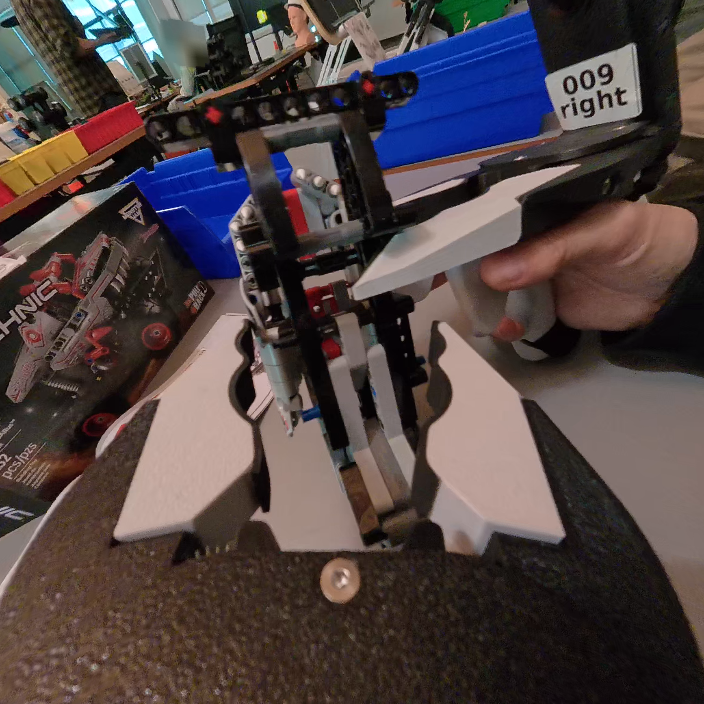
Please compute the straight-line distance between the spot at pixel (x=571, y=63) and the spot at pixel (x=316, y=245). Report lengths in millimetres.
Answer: 164
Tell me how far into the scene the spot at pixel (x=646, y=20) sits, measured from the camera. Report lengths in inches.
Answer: 5.4
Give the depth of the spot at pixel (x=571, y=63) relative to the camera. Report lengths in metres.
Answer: 0.161
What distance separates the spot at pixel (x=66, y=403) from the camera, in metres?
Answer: 0.258
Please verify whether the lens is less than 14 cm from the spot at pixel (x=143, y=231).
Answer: no
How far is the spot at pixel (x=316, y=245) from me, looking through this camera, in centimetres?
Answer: 10.8
